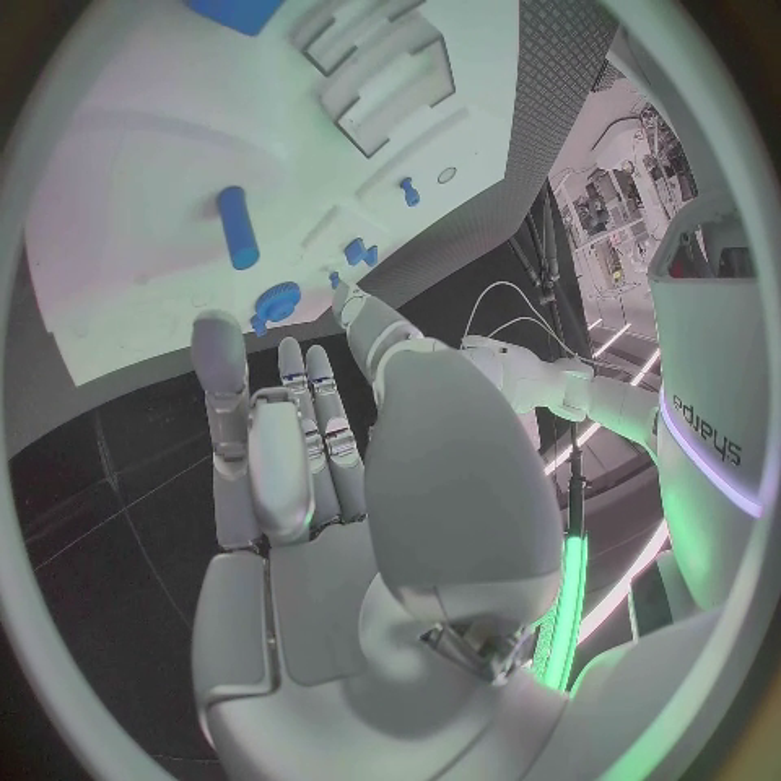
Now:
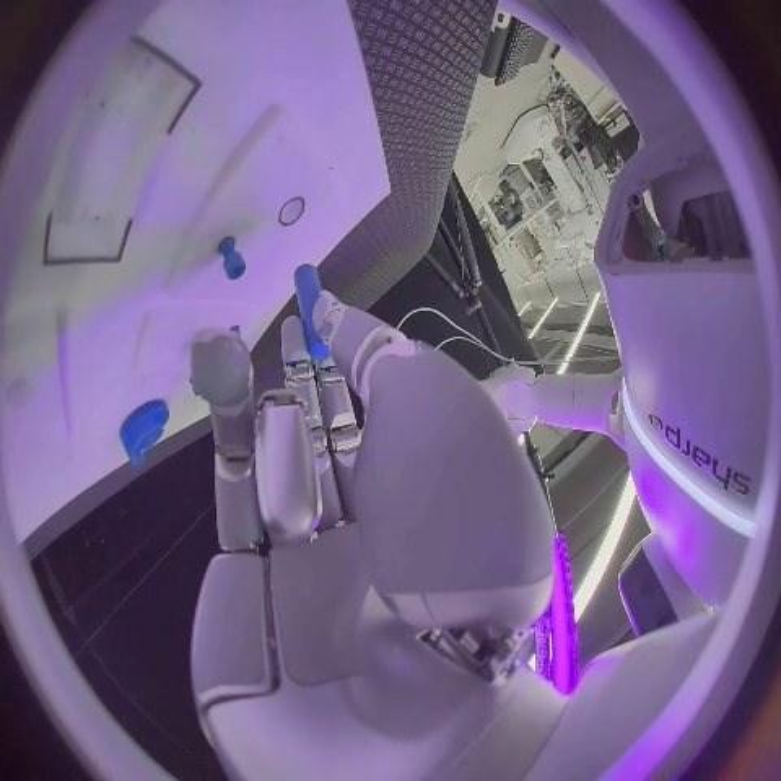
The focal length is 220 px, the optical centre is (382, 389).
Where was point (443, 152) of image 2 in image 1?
[548, 153]
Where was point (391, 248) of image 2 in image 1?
[488, 223]
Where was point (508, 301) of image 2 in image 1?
[579, 310]
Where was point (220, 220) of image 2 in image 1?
[411, 164]
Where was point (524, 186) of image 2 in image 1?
[612, 195]
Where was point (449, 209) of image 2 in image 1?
[539, 201]
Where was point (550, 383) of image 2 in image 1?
[605, 385]
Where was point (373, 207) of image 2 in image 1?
[489, 187]
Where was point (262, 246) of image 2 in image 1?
[420, 191]
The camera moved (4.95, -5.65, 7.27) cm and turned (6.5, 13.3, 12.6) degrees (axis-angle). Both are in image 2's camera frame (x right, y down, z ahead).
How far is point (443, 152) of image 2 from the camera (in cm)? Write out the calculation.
In image 1: (548, 153)
Lens distortion: too large to triangulate
Estimated depth ≈ 18.8 cm
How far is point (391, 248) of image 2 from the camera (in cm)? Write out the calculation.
In image 1: (488, 223)
Lens distortion: too large to triangulate
Estimated depth ≈ 36.7 cm
